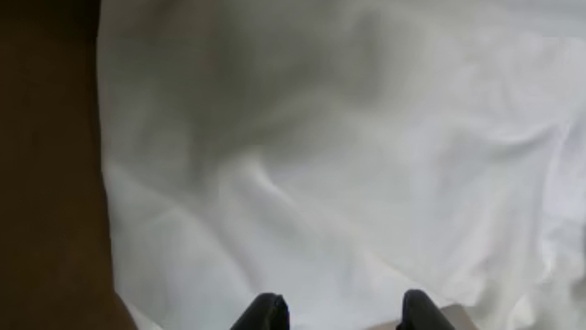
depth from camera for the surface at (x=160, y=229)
I'd estimate 207 millimeters.
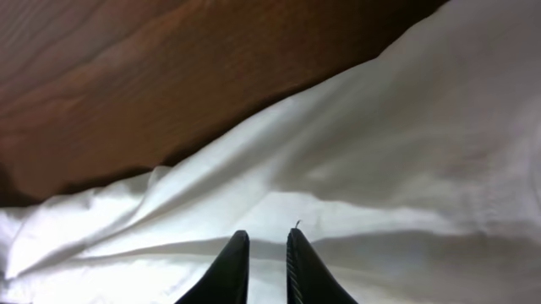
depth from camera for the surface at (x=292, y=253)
I'd estimate 85 millimeters.
